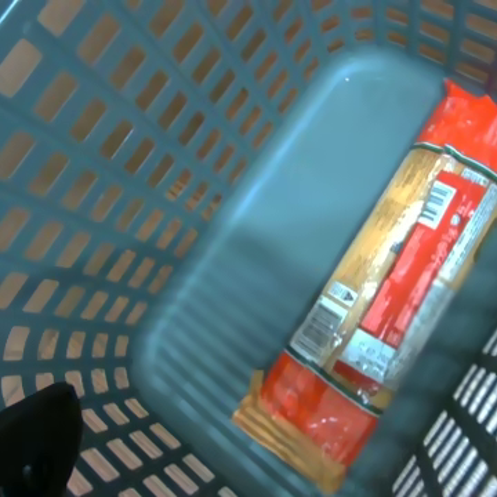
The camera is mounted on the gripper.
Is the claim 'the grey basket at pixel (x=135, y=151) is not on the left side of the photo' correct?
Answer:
No
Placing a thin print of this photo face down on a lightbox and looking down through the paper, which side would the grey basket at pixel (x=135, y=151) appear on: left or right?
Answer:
Right
